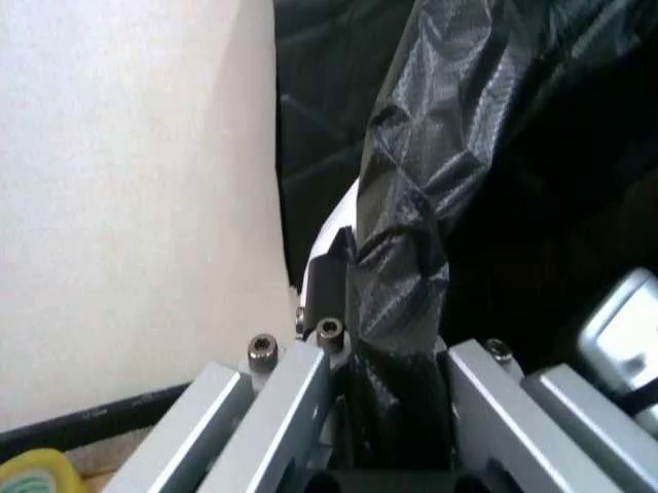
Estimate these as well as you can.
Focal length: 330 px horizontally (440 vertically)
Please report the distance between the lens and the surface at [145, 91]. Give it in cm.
31.3

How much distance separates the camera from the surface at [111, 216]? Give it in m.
0.358

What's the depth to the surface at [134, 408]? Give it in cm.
48.9

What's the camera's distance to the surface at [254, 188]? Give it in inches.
15.3

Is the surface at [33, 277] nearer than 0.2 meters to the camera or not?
No

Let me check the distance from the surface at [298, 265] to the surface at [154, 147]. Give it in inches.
7.0

